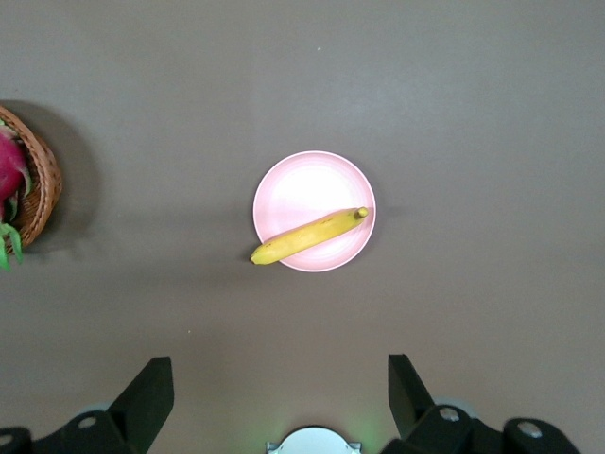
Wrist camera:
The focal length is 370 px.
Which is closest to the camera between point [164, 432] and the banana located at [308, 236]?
banana located at [308, 236]
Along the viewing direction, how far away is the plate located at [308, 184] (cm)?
59.0
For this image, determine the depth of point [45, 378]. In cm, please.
67.8
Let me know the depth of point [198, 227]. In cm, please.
61.6
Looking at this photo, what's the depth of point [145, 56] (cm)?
55.9
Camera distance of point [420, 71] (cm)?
56.0
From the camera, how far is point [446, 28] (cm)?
54.7
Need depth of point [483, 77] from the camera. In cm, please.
56.0
